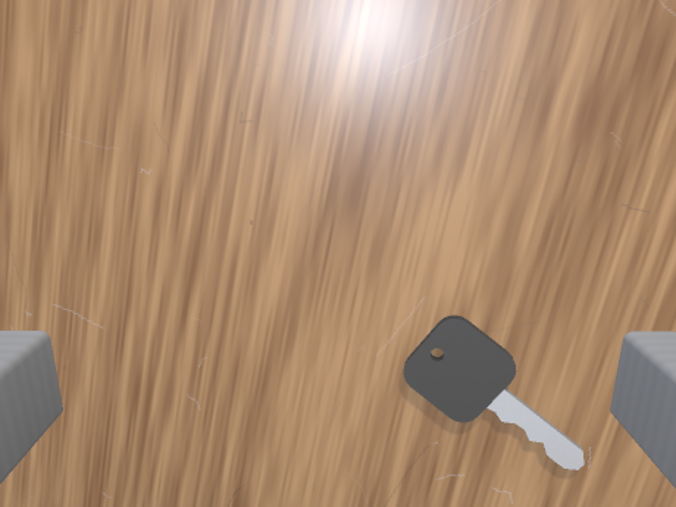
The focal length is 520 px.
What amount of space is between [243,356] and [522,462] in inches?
3.63

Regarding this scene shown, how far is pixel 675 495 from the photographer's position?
15.0 centimetres

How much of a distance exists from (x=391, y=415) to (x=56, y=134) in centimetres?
13.9

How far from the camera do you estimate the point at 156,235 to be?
6.51 inches

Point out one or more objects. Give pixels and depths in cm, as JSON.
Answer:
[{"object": "key", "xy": [479, 385], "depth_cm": 15.1}]

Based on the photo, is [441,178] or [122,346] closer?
[441,178]

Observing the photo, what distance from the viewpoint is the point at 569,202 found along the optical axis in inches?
5.53

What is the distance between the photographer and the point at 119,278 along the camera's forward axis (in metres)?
0.171

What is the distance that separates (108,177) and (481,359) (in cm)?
12.8

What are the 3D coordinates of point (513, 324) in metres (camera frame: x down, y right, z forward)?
(0.020, 0.051, 0.149)

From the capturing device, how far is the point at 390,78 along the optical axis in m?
0.143

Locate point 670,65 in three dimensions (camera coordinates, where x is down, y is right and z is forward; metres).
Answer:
(-0.047, 0.084, 0.130)

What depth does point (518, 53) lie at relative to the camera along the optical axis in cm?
13.6

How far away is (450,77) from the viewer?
0.140m

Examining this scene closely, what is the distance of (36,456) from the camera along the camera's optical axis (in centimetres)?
19.1
